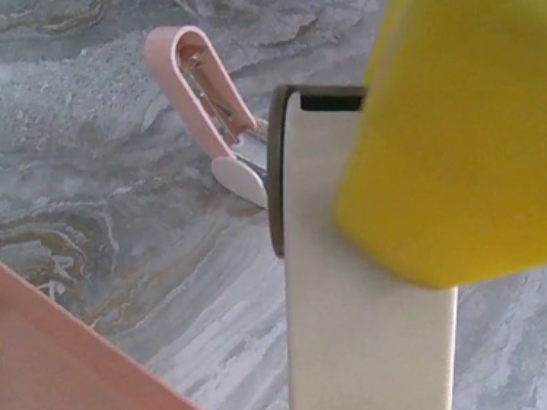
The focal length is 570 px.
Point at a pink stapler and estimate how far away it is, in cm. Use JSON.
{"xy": [184, 63], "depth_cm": 21.7}
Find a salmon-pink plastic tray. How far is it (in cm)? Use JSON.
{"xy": [70, 400], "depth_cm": 21.5}
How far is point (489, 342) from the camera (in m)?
0.257
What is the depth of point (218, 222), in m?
0.259
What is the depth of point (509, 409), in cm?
24.5
